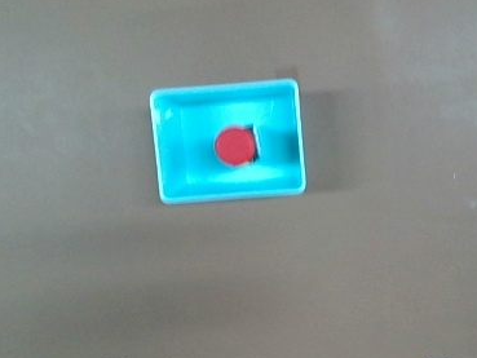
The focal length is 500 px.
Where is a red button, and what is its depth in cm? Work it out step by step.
Location: (237, 140)
Endpoints: (215, 146), (256, 146)
Apparent size = 256 − 215 = 41 px
Physical size ≈ 4.0 cm
Depth = focal length × physical size ÷ apparent size = 500 × 4.0 ÷ 41 = 48.8 cm
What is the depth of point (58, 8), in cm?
54.4
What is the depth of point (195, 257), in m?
0.569
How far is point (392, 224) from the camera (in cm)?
56.3
